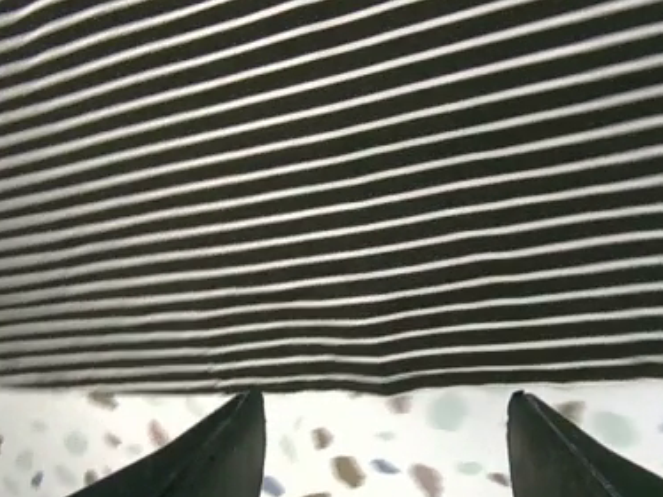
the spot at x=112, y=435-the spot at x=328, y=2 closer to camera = spot at x=328, y=2
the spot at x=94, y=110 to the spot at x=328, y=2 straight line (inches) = 4.8
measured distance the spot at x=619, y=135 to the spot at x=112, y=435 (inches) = 12.0
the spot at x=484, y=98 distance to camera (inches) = 9.8
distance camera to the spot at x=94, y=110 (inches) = 12.6
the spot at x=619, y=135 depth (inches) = 9.2
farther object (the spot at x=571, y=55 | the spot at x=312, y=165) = spot at x=312, y=165
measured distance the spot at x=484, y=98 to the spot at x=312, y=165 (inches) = 2.9
